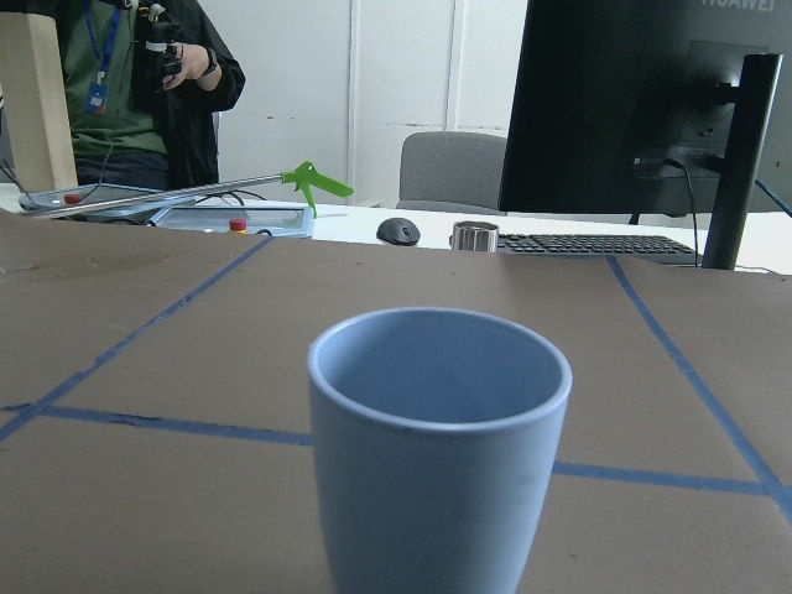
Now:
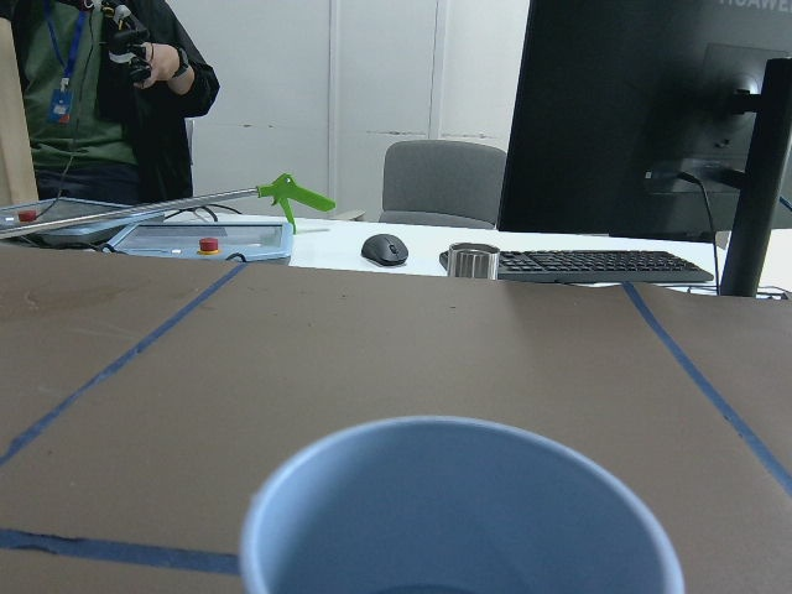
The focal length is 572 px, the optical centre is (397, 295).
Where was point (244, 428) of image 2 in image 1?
[275, 354]
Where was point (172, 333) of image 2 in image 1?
[213, 288]
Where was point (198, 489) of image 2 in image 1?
[242, 391]
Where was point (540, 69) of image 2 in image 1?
[535, 65]
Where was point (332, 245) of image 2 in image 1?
[350, 228]
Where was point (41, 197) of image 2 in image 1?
[80, 183]
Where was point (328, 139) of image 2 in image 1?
[348, 130]
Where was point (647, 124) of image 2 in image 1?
[635, 114]
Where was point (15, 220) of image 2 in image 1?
[61, 203]
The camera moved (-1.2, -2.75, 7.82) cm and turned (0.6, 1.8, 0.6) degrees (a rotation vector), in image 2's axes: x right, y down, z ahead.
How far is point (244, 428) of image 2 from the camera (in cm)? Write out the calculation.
In image 1: (275, 354)
Lens distortion: small
Corrected for the turn = (275, 354) rotated by (-0.6, -1.8, -0.6) degrees = (257, 362)
Disparity in y = 362 - 428 = -66 px
Pixels from centre = 362 - 295 = 67 px
Depth = (focal length * move down - pixels from centre * move ahead) / disparity = (572 * (-2.75) - 67 * 7.82) / (-66) = (-1573 - 523.94) / (-66) = -2096.94 / (-66) = 31.8 cm
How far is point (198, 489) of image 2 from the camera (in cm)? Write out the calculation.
In image 1: (242, 391)
Lens distortion: small
Corrected for the turn = (242, 391) rotated by (-0.6, -1.8, -0.6) degrees = (223, 400)
Disparity in y = 400 - 489 = -89 px
Pixels from centre = 400 - 295 = 105 px
Depth = (focal length * move down - pixels from centre * move ahead) / disparity = (572 * (-2.75) - 105 * 7.82) / (-89) = (-1573 - 821.1) / (-89) = -2394.1 / (-89) = 26.9 cm
